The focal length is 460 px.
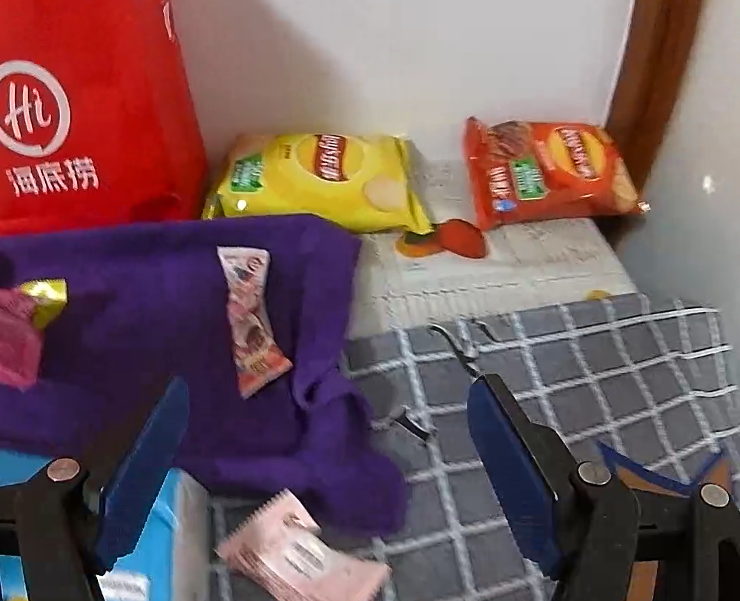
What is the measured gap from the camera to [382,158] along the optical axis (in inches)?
15.78

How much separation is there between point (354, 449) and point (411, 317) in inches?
4.75

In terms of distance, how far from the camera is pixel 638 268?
1.636 ft

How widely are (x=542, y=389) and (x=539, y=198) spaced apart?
0.624ft

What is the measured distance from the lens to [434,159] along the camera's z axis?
0.472m

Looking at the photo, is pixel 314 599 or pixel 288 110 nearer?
pixel 314 599

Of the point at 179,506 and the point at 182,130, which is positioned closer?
the point at 179,506

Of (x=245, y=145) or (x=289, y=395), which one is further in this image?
(x=245, y=145)

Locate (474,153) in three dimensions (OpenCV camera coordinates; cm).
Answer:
(10.3, -14.1, 42.2)

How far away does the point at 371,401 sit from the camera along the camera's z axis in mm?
283

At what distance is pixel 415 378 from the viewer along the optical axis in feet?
0.951

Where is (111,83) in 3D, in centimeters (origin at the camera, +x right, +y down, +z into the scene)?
(-17.3, -14.5, 24.7)

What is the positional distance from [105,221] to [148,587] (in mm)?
293

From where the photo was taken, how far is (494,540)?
0.733 feet

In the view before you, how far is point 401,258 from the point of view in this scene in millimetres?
373

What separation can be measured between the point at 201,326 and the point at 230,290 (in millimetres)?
34

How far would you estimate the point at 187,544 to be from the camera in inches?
7.12

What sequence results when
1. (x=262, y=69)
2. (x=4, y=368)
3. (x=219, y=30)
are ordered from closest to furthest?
(x=4, y=368), (x=219, y=30), (x=262, y=69)

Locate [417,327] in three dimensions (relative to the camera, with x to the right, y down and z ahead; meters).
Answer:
(0.033, 0.019, 0.315)

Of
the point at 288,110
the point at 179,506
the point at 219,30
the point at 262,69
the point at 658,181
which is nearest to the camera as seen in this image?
the point at 179,506

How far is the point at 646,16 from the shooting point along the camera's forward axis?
34.1cm

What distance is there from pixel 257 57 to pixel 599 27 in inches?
13.89

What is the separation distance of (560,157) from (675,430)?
0.275 meters
